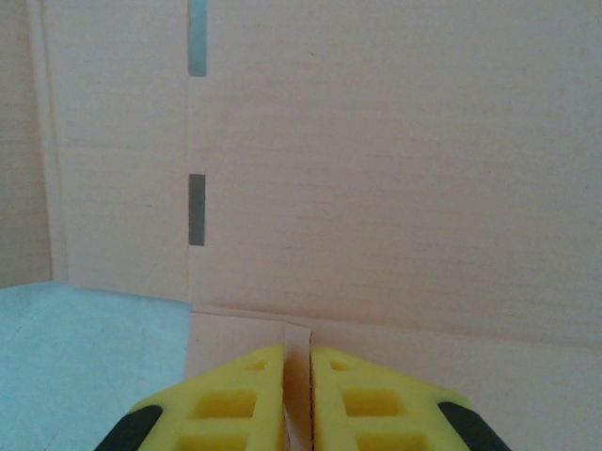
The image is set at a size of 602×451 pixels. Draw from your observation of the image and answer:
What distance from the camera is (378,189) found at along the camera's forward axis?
9.8 cm

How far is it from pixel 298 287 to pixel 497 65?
2.96 inches

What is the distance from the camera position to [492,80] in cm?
8.9

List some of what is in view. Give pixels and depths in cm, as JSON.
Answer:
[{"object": "paper box", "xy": [395, 188], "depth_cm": 9.7}]

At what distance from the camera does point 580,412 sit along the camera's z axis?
93 mm

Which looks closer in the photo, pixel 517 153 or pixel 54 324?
pixel 517 153

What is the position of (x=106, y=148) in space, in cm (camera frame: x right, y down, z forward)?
(-5.5, -2.3, 10.8)

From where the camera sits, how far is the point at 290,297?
104mm

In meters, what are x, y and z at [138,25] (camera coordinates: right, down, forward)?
(-0.043, -0.055, 0.099)

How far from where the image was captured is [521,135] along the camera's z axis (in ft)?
0.30

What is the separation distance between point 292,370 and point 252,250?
0.03 meters

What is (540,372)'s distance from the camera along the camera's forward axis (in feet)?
0.31

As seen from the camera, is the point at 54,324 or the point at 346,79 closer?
the point at 346,79

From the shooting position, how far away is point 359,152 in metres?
0.10

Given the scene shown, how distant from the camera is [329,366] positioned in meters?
0.08

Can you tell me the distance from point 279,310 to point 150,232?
0.04 meters
